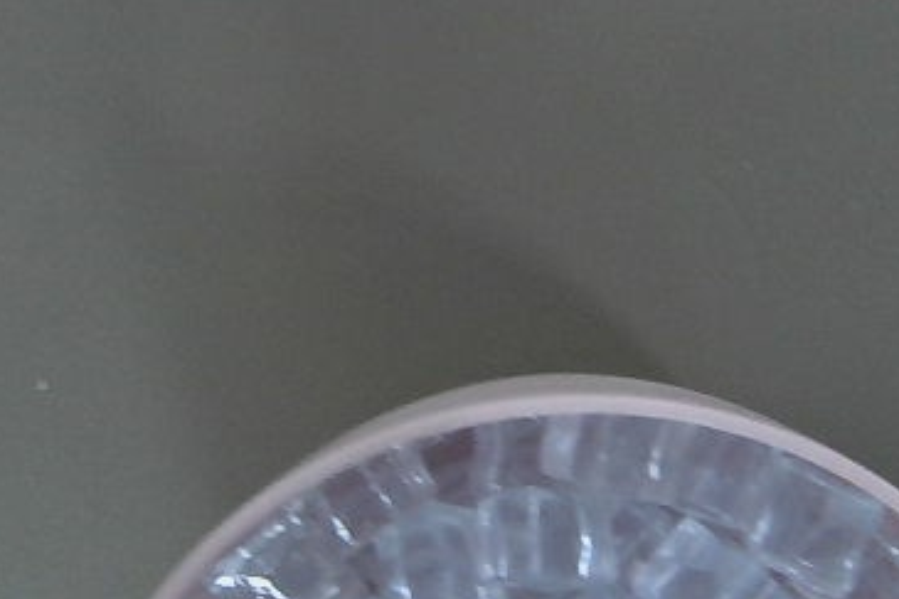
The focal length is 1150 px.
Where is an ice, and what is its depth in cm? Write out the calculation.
Location: (816, 526)
Endpoints: (764, 505), (861, 554)
Size in the image = sqrt((861 - 764)^2 + (554 - 505)^2) = 109 px
Physical size ≈ 2.4 cm
Depth = focal length * physical size / size in the image = 1150 * 2.4 / 109 = 25.3 cm
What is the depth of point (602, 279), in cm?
30.3
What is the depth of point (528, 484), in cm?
24.6
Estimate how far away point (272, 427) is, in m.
0.313
